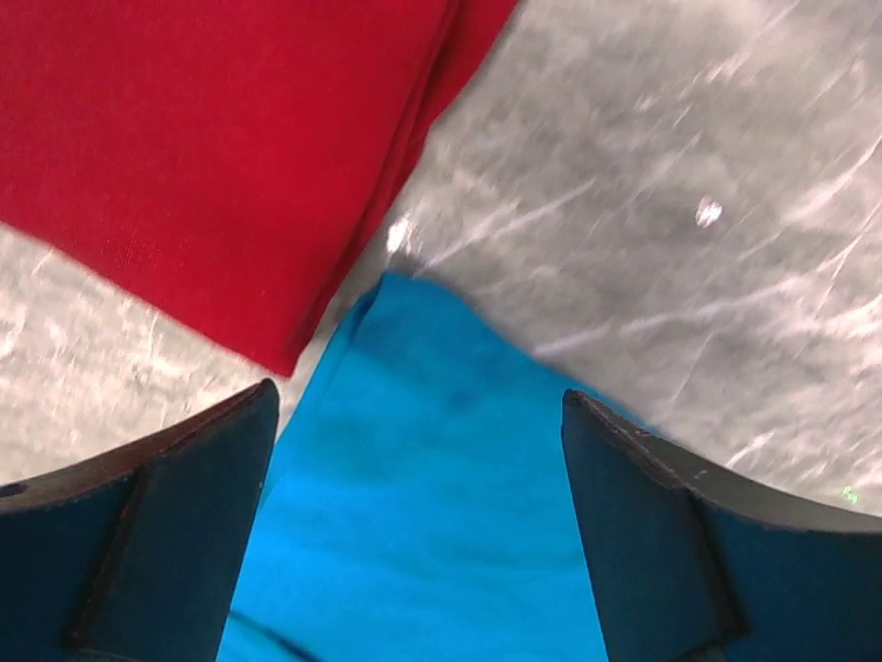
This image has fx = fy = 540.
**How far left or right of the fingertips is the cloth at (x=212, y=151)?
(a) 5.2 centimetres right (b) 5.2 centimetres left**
b

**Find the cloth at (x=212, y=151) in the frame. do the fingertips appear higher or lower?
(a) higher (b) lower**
b

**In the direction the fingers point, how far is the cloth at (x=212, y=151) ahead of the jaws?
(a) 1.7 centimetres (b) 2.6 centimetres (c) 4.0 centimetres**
c

